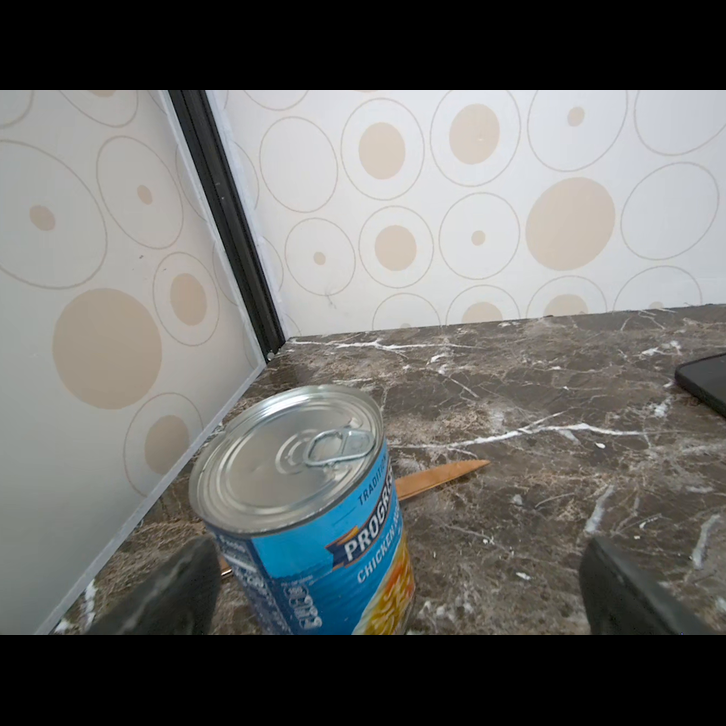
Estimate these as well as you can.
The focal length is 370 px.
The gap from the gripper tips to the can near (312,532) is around 5 cm.
